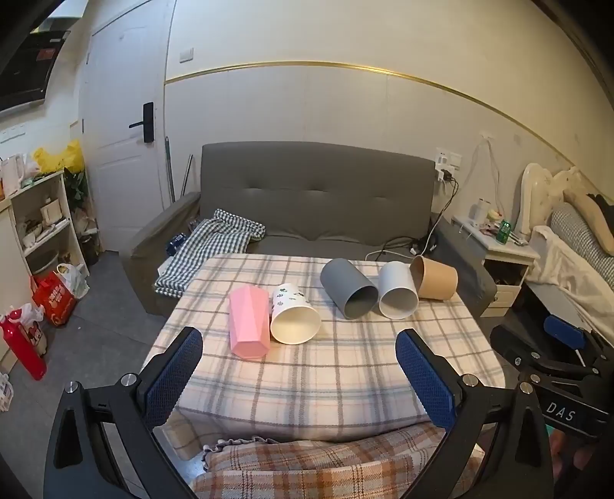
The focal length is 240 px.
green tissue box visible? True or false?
false
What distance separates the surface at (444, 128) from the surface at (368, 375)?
124.3cm
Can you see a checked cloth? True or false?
true
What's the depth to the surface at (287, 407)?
25.0cm
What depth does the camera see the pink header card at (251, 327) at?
I can't see the pink header card here.
